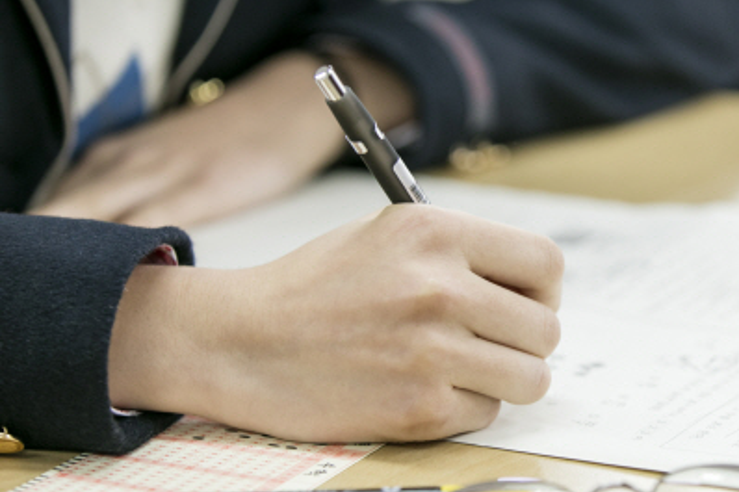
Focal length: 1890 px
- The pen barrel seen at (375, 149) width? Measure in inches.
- About 0.4 in.
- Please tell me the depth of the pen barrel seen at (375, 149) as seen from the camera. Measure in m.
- About 0.593 m.
